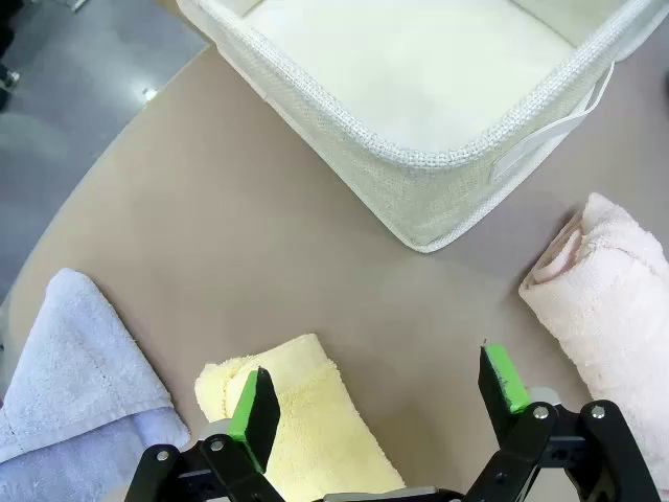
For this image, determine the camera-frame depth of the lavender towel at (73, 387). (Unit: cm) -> 20.0 centimeters from the camera.
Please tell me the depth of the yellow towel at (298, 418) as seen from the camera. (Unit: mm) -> About 188 millimeters from the camera.
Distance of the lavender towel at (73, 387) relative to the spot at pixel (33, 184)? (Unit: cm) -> Around 214.9 centimeters.
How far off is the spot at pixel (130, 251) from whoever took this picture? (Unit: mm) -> Depth: 301 millimeters.
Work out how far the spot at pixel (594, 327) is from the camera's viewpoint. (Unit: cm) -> Its depth is about 15.4 centimeters.
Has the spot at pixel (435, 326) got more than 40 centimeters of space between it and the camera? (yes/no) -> No.
